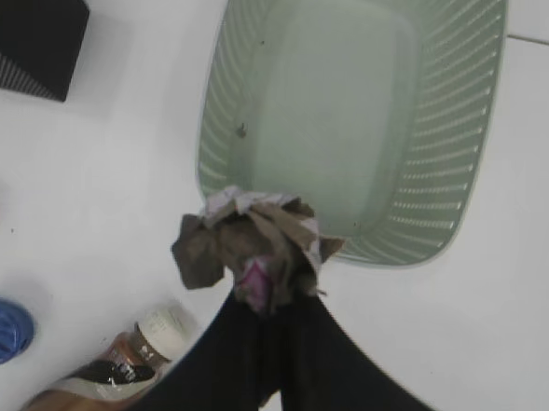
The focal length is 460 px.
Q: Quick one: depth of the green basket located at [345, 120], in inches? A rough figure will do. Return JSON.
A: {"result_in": 13}
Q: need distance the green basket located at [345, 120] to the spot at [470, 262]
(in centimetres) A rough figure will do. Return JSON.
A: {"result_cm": 14}
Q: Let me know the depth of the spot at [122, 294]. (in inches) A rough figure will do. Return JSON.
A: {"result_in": 13}
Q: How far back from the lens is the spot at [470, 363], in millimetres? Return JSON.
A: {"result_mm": 334}
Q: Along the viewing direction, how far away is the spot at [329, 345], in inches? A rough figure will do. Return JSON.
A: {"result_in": 3}
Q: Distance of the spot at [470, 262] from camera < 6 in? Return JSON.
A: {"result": false}
